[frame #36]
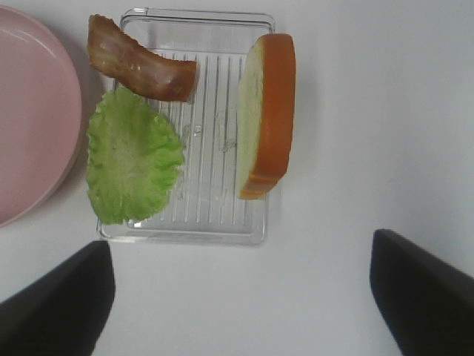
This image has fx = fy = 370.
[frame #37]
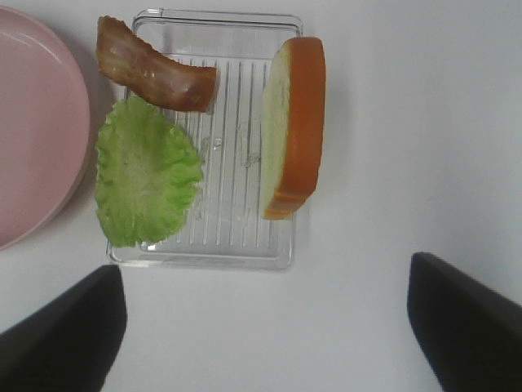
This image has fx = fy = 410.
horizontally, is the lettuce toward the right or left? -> left
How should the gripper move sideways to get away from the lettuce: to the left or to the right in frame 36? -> right
